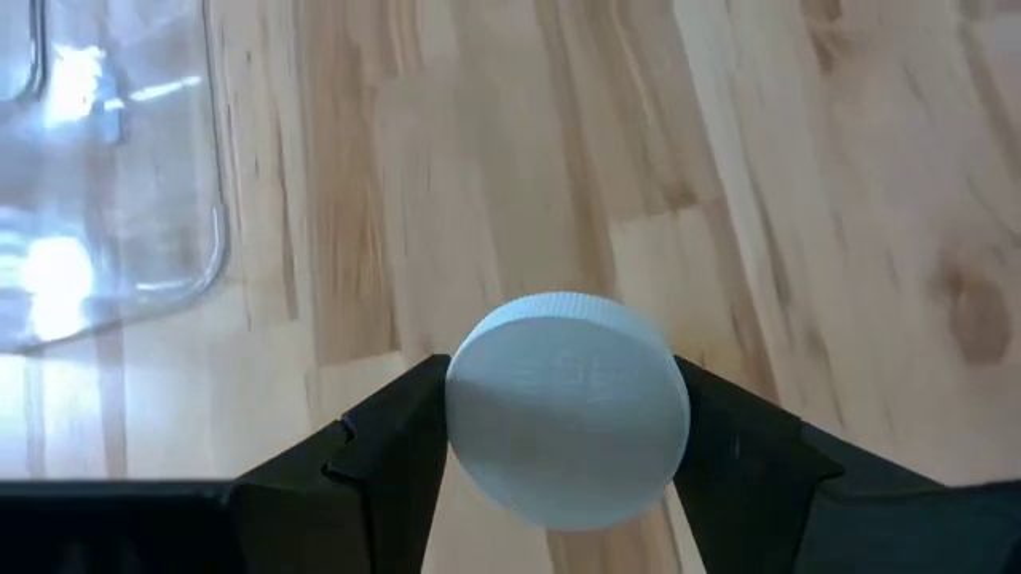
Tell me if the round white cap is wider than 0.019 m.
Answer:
Yes
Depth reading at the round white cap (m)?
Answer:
I'd say 0.089 m.
